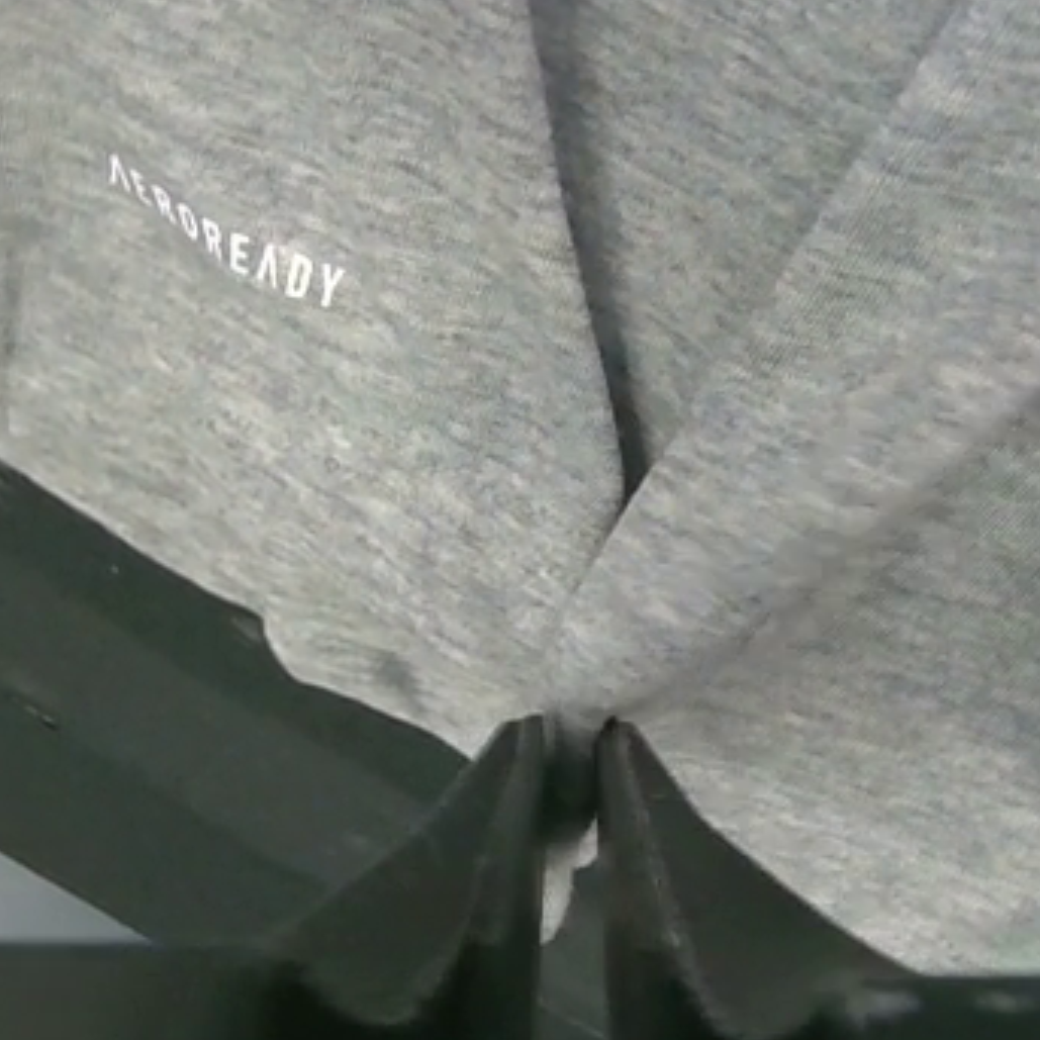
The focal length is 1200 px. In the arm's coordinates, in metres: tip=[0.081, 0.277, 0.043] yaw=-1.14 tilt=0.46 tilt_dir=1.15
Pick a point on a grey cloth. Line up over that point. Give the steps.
Grey cloth: at (889, 332)
Spot straight below the gripper: (597, 697)
Error right in the image ≈ 0.032 m
Error up in the image ≈ 0.050 m
Image right, in the arm's axes = (cos(yaw), sin(yaw)) = (cos(-1.14), sin(-1.14)) = (0.418, -0.909)
Image up, in the arm's axes = (-sin(yaw), cos(yaw)) = (0.909, 0.418)
Move = error right · image right + error up · image up = 0.032 · (0.418, -0.909) + 0.050 · (0.909, 0.418) = (0.059, -0.008) m
Target = tip + move = (0.081, 0.277) + (0.059, -0.008) = (0.140, 0.269) m
Distance to move = √(0.059² + (-0.008)²) = 0.060 m
Lined up before the move (within 0.02 m)? 0.060 ≥ 0.02, so no
